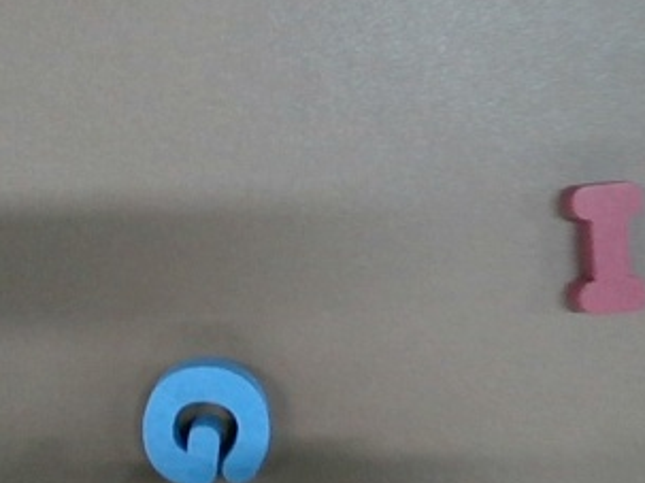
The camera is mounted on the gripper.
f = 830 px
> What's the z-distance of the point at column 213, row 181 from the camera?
I'd say 201mm.
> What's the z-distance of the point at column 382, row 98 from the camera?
The point at column 382, row 98 sits about 202mm away.
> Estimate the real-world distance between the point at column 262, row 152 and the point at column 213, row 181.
Around 14mm, point to point.
